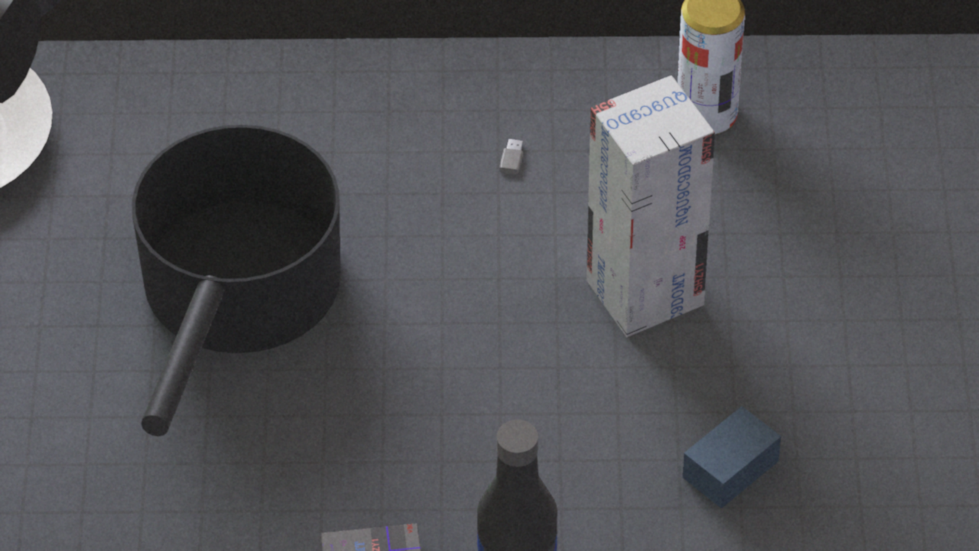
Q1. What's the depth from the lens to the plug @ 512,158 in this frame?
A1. roughly 3.08 meters

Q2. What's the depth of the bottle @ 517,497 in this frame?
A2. roughly 2.64 meters

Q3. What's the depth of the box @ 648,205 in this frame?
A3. roughly 2.85 meters

